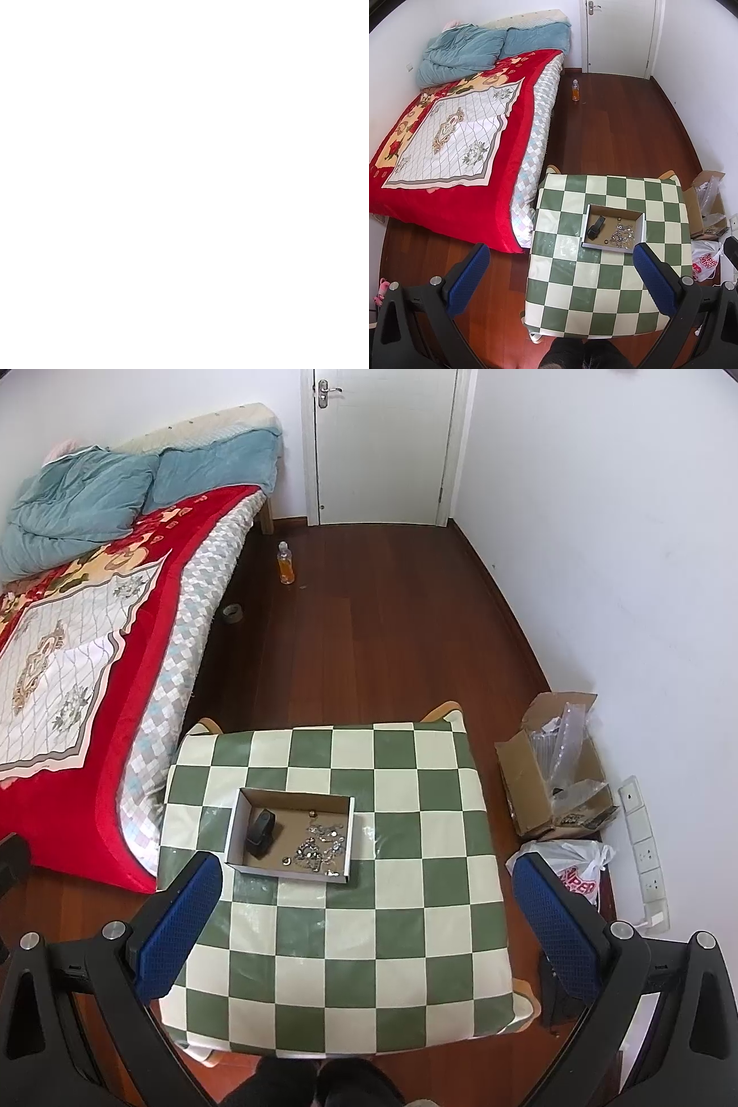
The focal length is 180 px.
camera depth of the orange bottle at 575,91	1524 millimeters
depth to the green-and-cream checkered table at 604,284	456 millimeters
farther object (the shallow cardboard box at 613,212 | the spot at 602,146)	the spot at 602,146
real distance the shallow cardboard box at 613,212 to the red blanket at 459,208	548 millimeters
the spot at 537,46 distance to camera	1386 millimeters
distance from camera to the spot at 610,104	1558 millimeters
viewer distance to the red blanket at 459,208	586 millimeters
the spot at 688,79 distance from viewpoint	993 millimeters
